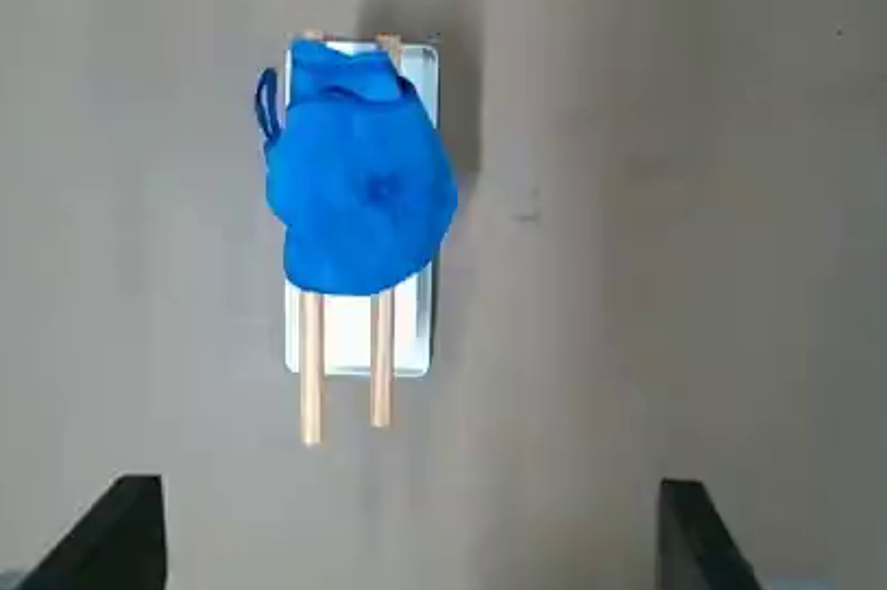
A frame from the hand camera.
What's the hand-relative offset to the rag seen at (360, 186)? -> 2.0 inches left, then 1.2 inches up, then 12.0 inches forward.
